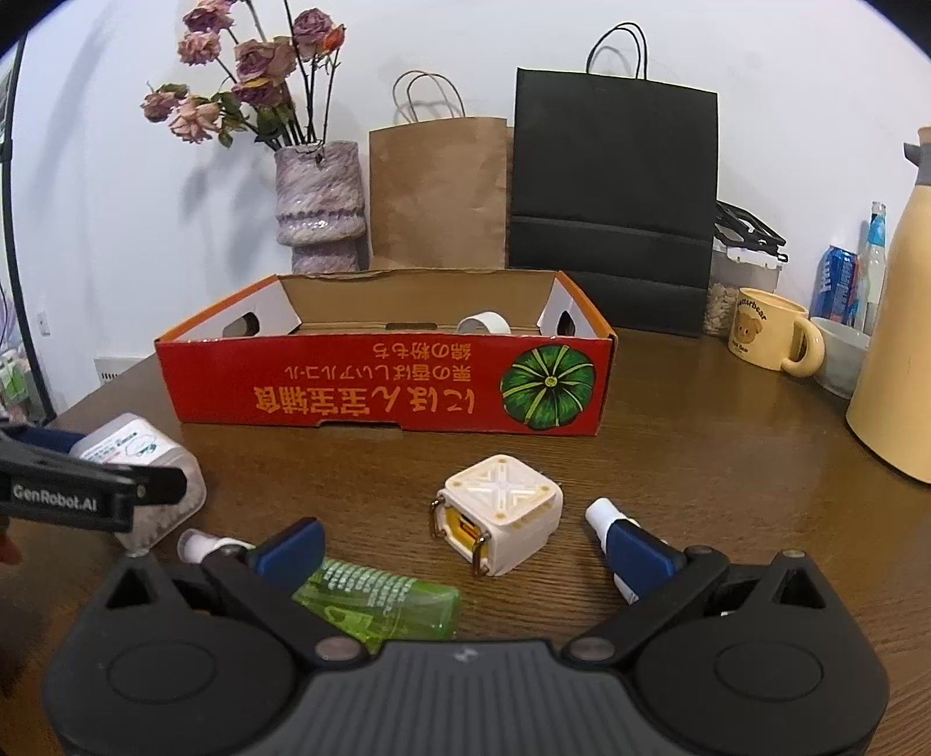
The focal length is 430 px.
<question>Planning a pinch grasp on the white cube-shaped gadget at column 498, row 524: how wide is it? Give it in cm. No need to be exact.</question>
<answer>My estimate is 5 cm.</answer>
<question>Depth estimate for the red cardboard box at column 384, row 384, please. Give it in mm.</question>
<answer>Close to 271 mm.</answer>
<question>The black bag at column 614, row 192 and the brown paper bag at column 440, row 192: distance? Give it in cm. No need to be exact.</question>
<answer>Roughly 23 cm.</answer>
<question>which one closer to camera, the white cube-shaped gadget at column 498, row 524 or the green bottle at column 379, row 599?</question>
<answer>The green bottle.</answer>
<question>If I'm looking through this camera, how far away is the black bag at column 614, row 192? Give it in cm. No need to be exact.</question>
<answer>It's roughly 44 cm from the lens.</answer>
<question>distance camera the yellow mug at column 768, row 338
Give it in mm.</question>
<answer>397 mm.</answer>
